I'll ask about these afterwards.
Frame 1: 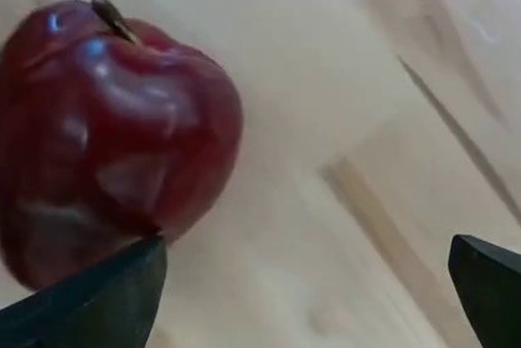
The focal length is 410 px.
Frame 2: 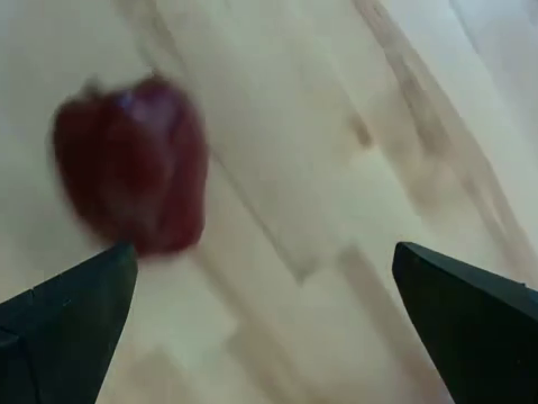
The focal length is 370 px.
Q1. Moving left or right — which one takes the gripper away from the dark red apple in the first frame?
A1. Right

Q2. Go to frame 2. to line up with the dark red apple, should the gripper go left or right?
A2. Left

